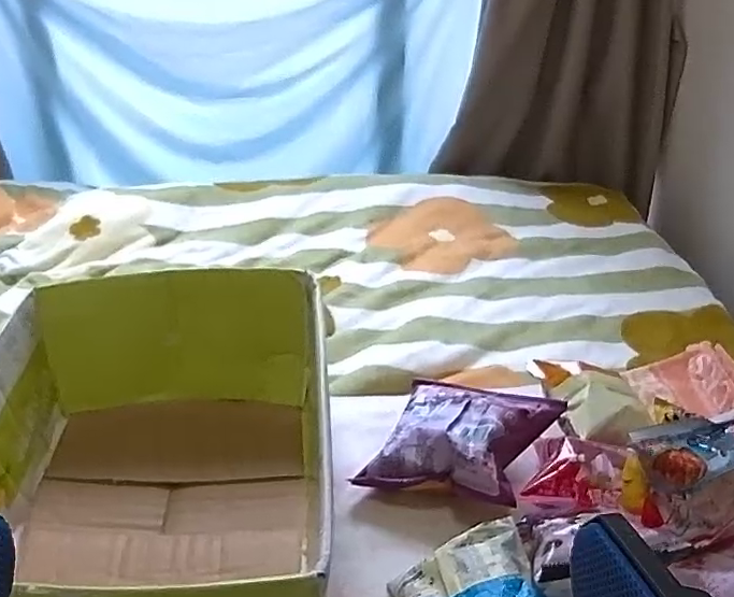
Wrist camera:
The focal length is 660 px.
**Work out how much farther the surface at (459, 43) lies from the camera than the surface at (412, 286) does.**
1.7 feet

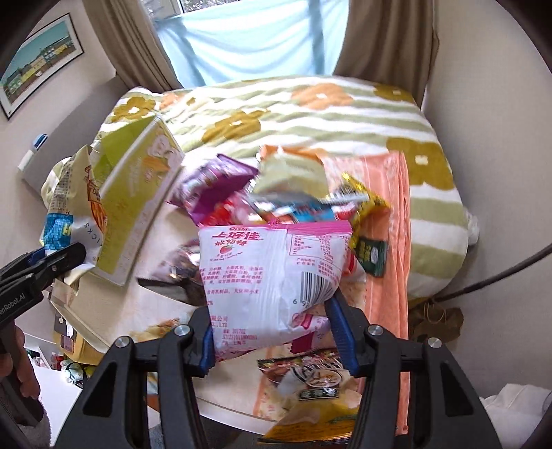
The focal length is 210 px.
**Work out how much farther the surface at (407, 217) lies from the camera than the surface at (333, 276) does.**
0.4 feet

